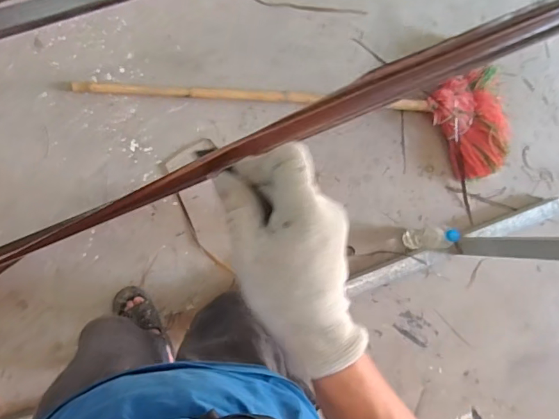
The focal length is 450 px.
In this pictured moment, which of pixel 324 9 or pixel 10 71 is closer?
pixel 10 71

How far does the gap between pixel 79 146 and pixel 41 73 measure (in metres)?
0.210

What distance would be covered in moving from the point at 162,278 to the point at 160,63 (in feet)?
1.962

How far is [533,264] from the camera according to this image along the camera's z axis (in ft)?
4.801

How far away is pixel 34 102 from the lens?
1.141 metres

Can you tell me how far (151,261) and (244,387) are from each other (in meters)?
0.797

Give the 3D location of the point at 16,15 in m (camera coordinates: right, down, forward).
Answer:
(-0.207, -0.153, 0.341)

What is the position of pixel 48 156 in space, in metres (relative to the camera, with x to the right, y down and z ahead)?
(-0.619, -0.142, 1.160)

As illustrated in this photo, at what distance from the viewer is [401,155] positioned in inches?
53.68

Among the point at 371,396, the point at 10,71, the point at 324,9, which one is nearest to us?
the point at 371,396

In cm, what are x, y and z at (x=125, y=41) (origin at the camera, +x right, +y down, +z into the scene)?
(-42.0, -45.5, 119.9)

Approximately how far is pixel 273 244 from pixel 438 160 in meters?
1.245

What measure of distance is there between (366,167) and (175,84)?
23.69 inches

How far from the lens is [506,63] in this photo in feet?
4.735

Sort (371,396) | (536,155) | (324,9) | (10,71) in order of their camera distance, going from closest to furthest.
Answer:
(371,396) → (10,71) → (324,9) → (536,155)

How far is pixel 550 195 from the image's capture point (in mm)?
1493

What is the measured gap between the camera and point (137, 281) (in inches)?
46.78

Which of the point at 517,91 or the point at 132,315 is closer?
the point at 132,315

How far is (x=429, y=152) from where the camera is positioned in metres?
1.393

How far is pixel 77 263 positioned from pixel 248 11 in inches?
34.71

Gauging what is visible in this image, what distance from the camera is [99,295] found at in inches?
45.97

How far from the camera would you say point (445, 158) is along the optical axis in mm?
1402

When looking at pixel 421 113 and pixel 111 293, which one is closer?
pixel 111 293
